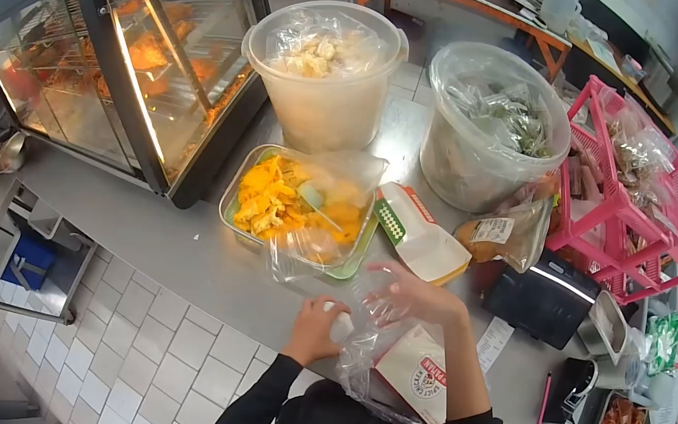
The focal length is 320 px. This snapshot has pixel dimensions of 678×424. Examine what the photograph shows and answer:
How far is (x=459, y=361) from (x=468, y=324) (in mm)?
51

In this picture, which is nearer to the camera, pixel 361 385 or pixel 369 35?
pixel 361 385

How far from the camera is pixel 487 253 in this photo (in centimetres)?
53.0

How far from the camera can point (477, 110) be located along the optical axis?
0.53m

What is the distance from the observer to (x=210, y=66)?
563 millimetres

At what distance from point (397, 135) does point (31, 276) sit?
174.5cm

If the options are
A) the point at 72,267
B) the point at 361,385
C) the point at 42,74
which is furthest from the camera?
the point at 72,267

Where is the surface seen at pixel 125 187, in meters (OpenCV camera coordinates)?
(-0.553, -0.077, 0.690)

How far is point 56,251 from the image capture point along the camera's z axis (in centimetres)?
112.8

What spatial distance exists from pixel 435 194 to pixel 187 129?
0.55 metres

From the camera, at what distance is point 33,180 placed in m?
0.72

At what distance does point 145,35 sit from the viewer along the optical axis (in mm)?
416

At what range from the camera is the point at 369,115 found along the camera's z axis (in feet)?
2.10

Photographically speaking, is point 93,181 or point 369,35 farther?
point 93,181

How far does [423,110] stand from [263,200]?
0.47 m

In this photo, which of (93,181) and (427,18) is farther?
(427,18)

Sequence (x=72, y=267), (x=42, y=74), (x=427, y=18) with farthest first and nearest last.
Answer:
(x=427, y=18) → (x=72, y=267) → (x=42, y=74)

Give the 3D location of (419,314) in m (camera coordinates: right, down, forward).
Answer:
(0.115, 0.136, 0.407)

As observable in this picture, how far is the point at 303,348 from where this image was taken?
0.46 m

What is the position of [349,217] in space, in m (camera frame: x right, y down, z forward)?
(0.021, 0.010, 0.628)

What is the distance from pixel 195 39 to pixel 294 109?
0.791 ft

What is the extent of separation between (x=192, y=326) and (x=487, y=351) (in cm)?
123.0

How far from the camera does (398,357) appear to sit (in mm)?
491
